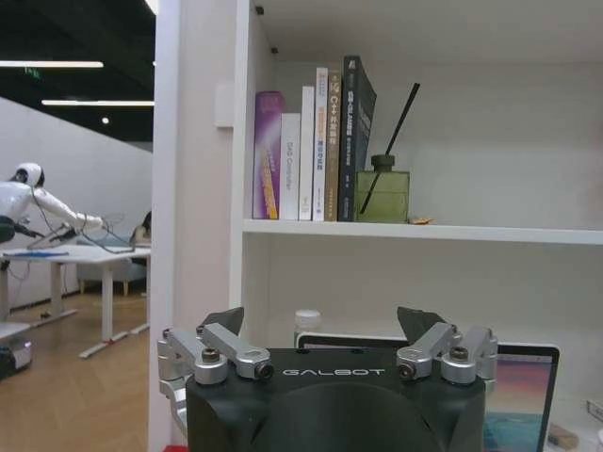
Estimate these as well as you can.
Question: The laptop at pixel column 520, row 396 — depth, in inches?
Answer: The camera is 16.9 inches from the laptop at pixel column 520, row 396.

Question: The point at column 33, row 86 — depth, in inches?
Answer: The camera is 209.3 inches from the point at column 33, row 86.

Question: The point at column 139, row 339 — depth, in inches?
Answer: The camera is 121.8 inches from the point at column 139, row 339.

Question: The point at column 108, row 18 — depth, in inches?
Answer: The camera is 186.1 inches from the point at column 108, row 18.

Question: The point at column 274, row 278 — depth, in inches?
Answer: The camera is 30.7 inches from the point at column 274, row 278.

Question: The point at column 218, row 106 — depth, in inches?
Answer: The camera is 30.7 inches from the point at column 218, row 106.

